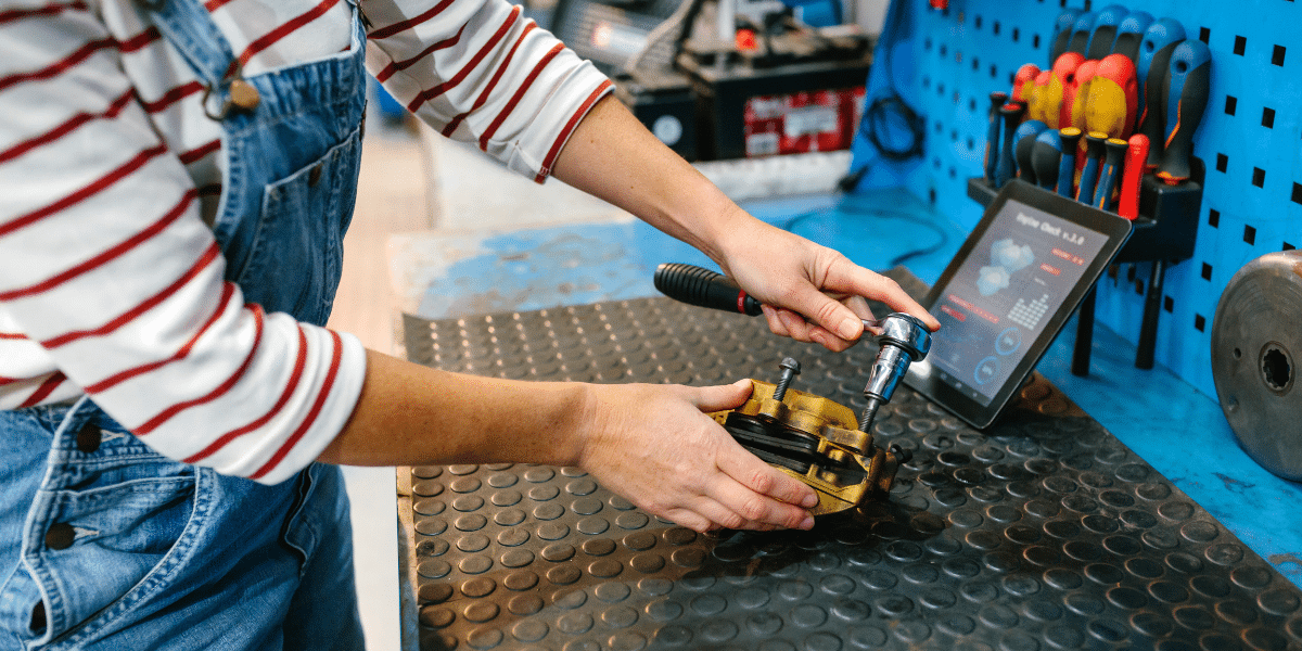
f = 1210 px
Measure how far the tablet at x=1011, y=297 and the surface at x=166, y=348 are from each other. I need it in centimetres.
Estimated: 60.0 centimetres.
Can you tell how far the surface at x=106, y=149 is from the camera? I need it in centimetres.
It's about 55.3 centimetres away.
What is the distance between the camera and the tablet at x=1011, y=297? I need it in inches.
35.5 inches or so.
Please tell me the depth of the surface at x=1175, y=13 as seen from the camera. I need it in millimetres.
Somewhere near 931 millimetres.
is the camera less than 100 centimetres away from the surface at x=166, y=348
yes
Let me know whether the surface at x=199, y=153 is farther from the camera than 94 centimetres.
no
